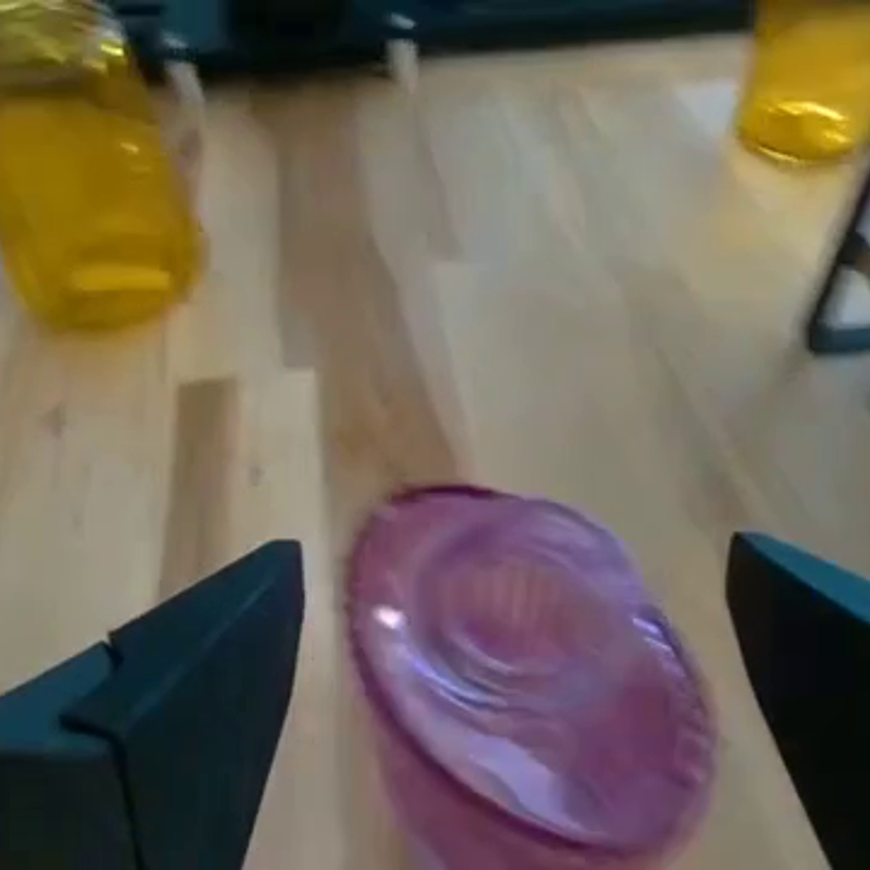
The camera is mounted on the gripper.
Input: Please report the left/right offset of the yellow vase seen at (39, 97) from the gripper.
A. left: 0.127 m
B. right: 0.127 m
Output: A
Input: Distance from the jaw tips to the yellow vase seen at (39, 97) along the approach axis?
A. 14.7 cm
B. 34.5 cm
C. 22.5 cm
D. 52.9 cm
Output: A
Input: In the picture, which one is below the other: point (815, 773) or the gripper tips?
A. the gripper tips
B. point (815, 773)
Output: B
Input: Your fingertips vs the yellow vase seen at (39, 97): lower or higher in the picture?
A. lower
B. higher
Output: A
